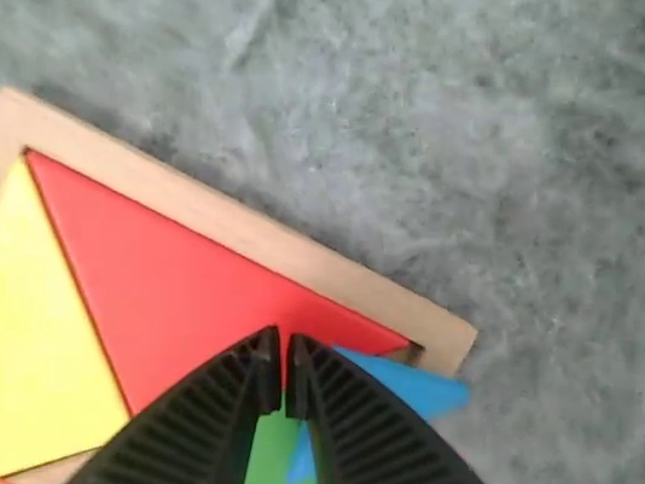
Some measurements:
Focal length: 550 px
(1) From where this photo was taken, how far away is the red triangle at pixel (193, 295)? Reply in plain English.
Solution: In this image, the depth of the red triangle at pixel (193, 295) is roughly 5 in.
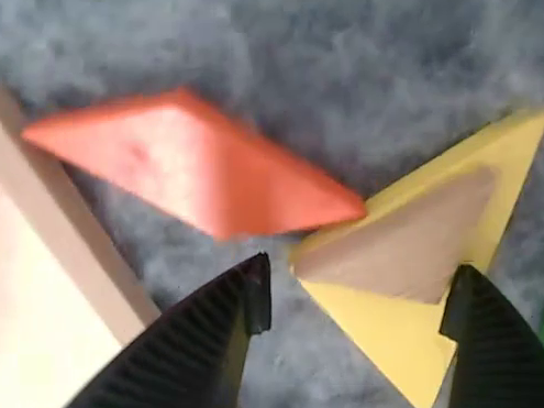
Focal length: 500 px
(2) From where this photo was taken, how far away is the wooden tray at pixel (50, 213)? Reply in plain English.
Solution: In this image, the depth of the wooden tray at pixel (50, 213) is roughly 5 in.
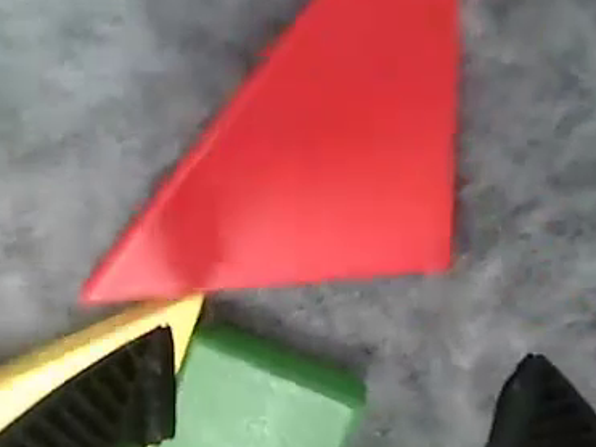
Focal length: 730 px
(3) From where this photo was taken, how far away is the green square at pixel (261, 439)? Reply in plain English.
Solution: In this image, the depth of the green square at pixel (261, 439) is roughly 6 in.
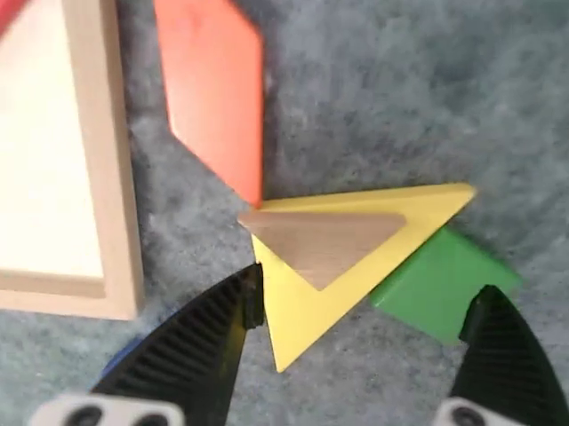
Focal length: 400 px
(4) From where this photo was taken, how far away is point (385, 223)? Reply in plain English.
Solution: In this image, the depth of point (385, 223) is roughly 5 in.
